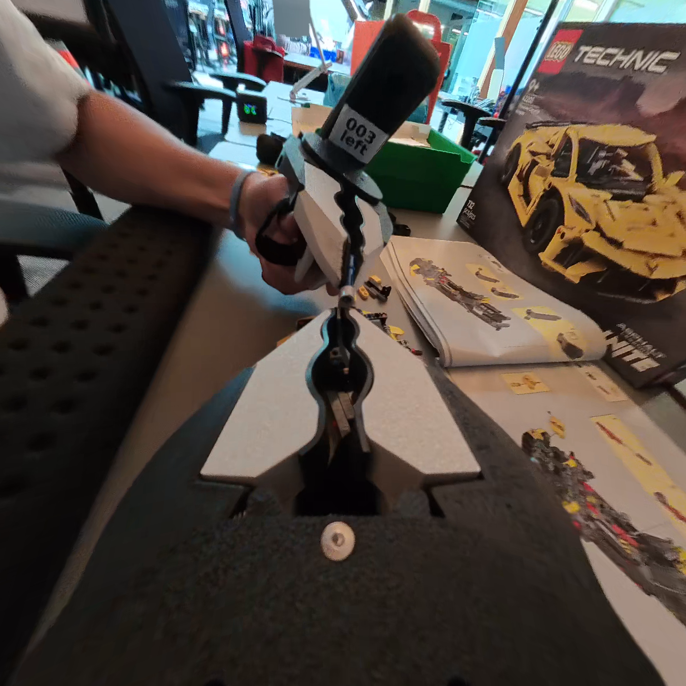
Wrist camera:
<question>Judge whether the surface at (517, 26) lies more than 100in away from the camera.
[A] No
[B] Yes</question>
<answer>[B]</answer>
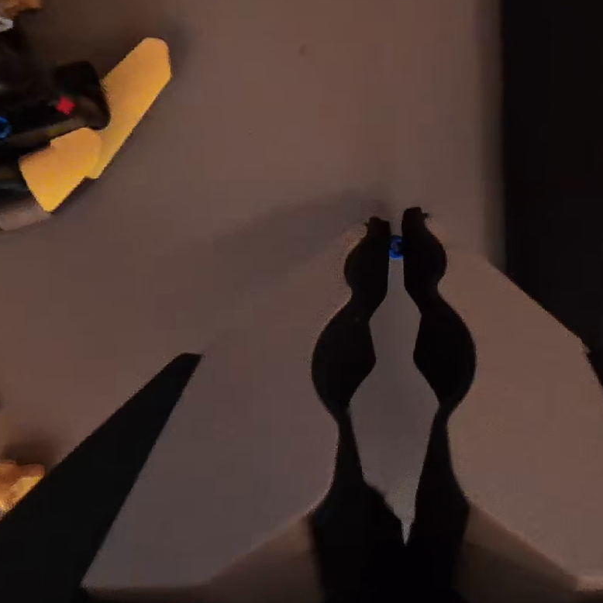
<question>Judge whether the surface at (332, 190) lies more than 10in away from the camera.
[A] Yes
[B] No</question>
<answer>[B]</answer>
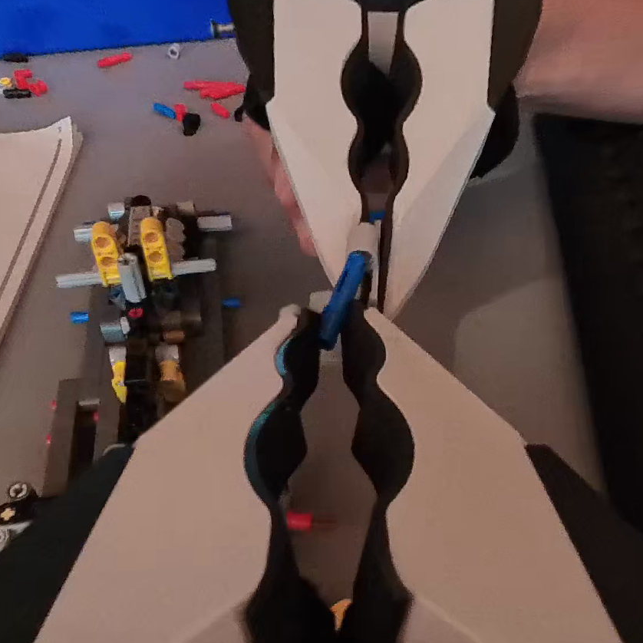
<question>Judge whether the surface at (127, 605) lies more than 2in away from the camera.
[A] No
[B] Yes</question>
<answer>[B]</answer>
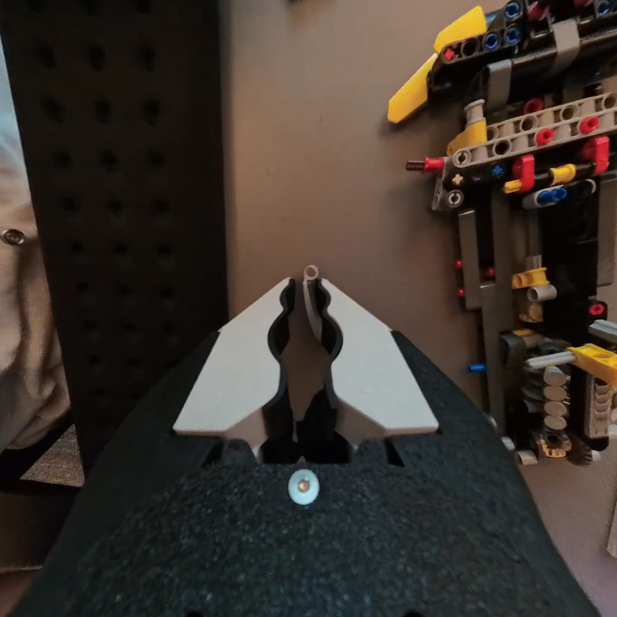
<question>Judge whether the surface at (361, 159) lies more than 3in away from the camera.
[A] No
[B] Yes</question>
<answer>[B]</answer>
